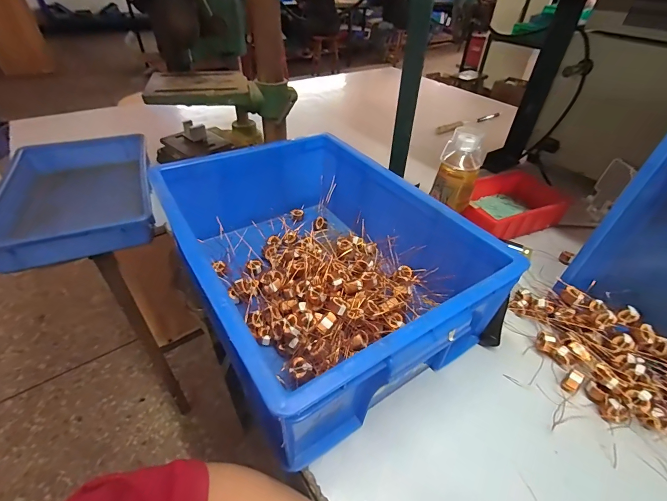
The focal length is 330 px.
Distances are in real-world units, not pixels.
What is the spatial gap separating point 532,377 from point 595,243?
0.185 m

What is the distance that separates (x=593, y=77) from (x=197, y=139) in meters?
0.886

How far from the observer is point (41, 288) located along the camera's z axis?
138.1 centimetres

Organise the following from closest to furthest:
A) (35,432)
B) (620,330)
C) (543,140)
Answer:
(620,330), (543,140), (35,432)

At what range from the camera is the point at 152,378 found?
1108 mm

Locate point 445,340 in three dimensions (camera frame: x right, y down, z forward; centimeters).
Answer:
(10.4, 8.3, 30.9)

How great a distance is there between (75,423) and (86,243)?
0.806 meters

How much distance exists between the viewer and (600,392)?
384mm

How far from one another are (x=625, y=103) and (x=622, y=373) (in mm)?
583

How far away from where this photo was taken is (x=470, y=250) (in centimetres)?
40.7

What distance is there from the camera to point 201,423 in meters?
0.993

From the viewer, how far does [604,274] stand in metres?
0.471

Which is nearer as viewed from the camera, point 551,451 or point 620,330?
point 551,451

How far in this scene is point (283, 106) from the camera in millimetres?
605

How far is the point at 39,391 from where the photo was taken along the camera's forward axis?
1063mm

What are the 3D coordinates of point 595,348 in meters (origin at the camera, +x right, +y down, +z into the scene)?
(0.328, 0.122, 0.416)

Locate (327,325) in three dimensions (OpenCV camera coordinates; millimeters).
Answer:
(-7, 85, 377)

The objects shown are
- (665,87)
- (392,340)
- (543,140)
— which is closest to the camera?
(392,340)

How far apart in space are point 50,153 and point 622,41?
1.167 metres

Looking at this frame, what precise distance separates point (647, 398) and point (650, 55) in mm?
636

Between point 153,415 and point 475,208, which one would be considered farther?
point 153,415

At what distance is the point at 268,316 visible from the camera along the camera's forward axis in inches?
16.48

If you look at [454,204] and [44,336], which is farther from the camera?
[44,336]
